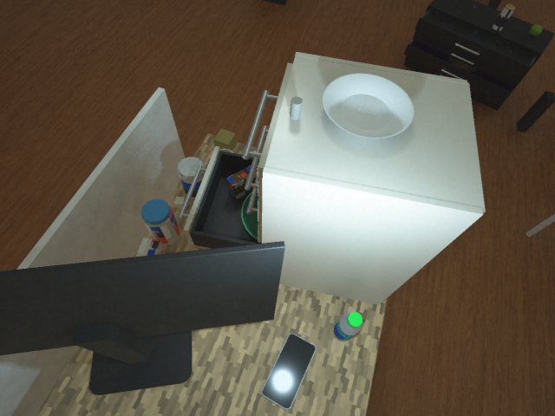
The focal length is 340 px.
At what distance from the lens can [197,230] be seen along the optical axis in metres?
0.792

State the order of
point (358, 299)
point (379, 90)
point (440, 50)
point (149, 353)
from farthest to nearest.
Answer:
point (440, 50) → point (358, 299) → point (149, 353) → point (379, 90)

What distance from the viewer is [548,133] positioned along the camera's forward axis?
2225 millimetres

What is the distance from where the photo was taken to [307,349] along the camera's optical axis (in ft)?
2.644

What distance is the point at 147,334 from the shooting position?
670 millimetres

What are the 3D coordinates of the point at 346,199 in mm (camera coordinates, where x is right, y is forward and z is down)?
(100, 501, -12)

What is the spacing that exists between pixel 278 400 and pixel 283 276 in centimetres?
26.8

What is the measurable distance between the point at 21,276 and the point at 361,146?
1.494 feet

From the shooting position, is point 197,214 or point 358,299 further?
point 358,299

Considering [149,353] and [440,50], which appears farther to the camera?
[440,50]

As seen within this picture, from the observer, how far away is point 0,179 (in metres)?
1.865

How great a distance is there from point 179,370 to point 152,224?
13.39 inches

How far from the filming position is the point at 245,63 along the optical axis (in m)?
2.440

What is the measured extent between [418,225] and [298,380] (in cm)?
46.9

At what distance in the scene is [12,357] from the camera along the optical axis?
31.04 inches

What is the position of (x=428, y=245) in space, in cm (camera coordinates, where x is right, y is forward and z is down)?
(25.0, 56.7, 6.2)

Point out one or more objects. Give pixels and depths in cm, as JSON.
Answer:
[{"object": "cap", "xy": [296, 107], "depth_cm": 51.8}, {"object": "cube", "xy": [225, 139], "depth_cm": 106.1}, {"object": "can", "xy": [188, 173], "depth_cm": 91.9}, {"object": "bottle", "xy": [347, 326], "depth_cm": 73.4}]

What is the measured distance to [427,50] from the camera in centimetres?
231.6
